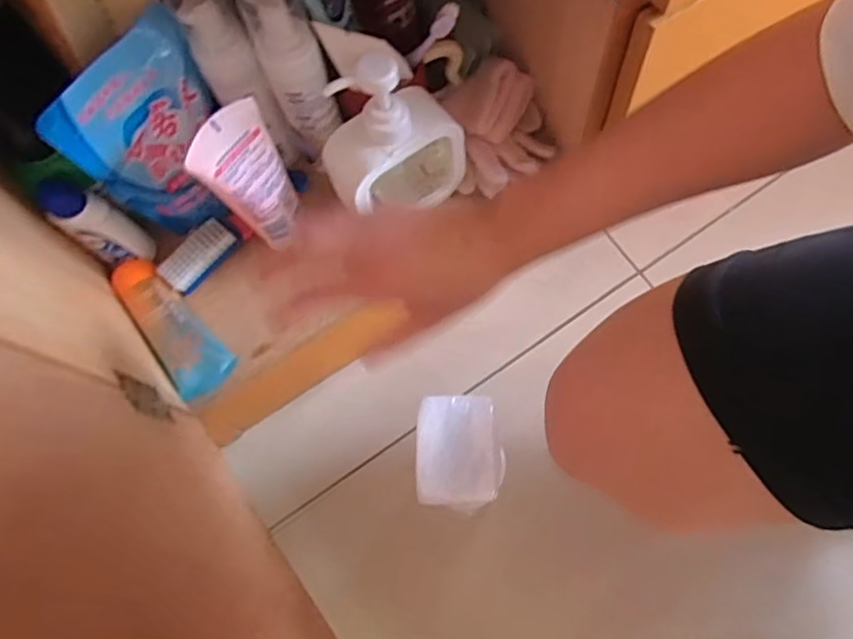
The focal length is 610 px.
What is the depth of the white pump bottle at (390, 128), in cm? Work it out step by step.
Edges: (369, 52), (368, 212)
Actual size ~ 13.2 cm
Size in the image = sqrt((369 - 368)**2 + (212 - 52)**2) = 160 px
Depth = focal length * actual size / size in the image = 610 * 13.2 / 160 = 50.3 cm
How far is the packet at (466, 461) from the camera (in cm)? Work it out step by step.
Edges: (464, 395), (465, 514)
Actual size ~ 8.8 cm
Size in the image = sqrt((465 - 464)**2 + (514 - 395)**2) = 119 px
Depth = focal length * actual size / size in the image = 610 * 8.8 / 119 = 45.1 cm
